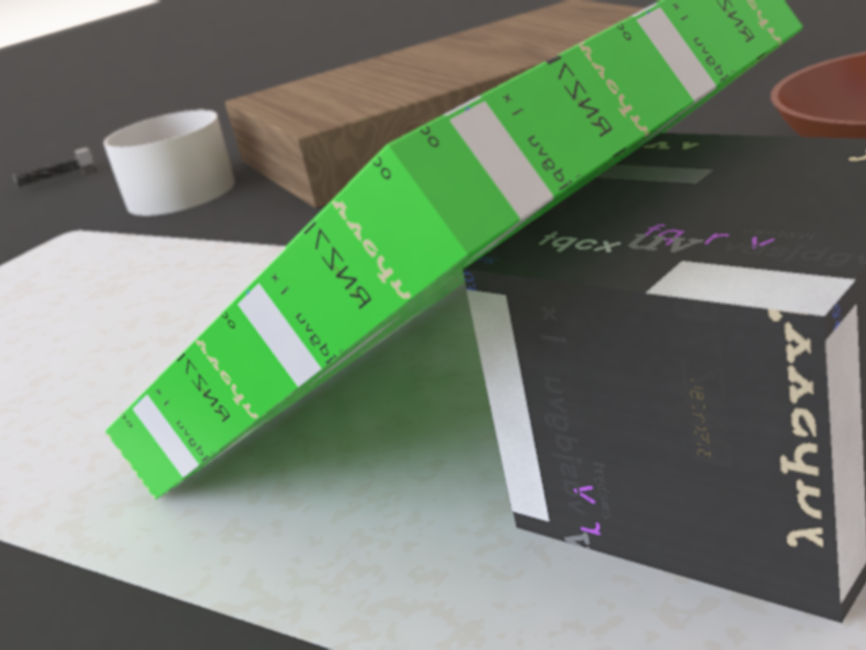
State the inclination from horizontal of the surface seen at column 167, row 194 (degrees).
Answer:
88 degrees.
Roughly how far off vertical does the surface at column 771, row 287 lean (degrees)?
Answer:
90 degrees.
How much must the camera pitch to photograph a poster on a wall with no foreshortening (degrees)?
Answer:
25 degrees.
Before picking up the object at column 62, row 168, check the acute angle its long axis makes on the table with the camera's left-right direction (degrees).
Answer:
23 degrees.
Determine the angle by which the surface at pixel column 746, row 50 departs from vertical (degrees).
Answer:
34 degrees.
